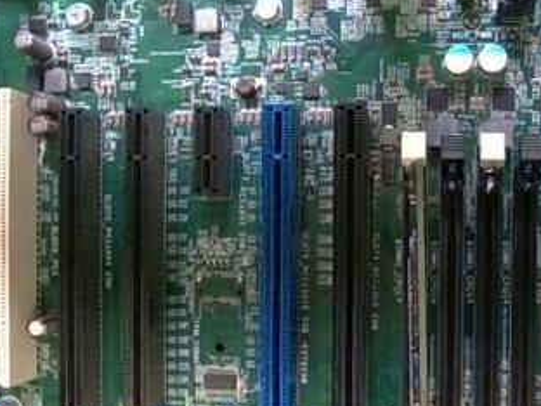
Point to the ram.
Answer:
(418,301)

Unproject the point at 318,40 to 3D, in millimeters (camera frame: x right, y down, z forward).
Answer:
(14, -47, 203)

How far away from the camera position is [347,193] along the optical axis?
0.191 metres

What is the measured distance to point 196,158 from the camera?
0.201m

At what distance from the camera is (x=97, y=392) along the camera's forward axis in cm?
20.8

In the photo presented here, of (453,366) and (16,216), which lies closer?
(453,366)

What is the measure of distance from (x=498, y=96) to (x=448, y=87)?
0.047 ft

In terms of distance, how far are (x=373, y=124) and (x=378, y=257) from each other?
0.127ft

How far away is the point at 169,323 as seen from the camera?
0.208m

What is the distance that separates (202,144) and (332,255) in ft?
0.160

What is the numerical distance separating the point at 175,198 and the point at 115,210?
0.062 ft

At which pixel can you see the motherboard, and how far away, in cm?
(208,301), 20.5 cm

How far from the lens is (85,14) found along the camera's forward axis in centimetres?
21.8

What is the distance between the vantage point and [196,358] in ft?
0.673

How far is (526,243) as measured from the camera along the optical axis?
0.594 feet

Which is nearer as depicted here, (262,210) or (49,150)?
(262,210)

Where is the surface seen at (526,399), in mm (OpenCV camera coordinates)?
(70, 54, 178)

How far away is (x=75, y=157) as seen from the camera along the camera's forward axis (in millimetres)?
208
